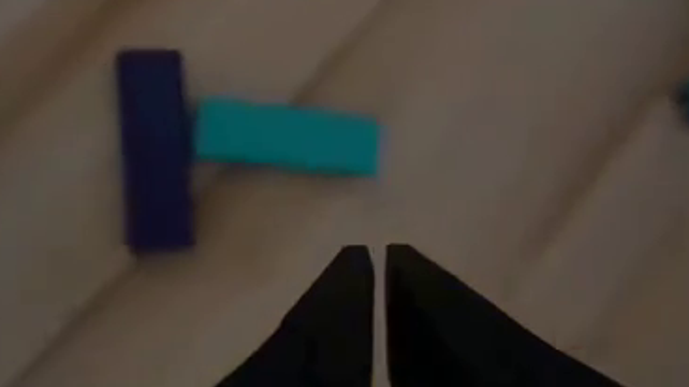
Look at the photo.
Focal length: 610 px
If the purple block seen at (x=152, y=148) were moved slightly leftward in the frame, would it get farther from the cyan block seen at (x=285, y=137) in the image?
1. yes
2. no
1
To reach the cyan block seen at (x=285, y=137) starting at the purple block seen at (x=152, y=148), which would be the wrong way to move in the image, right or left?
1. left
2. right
1
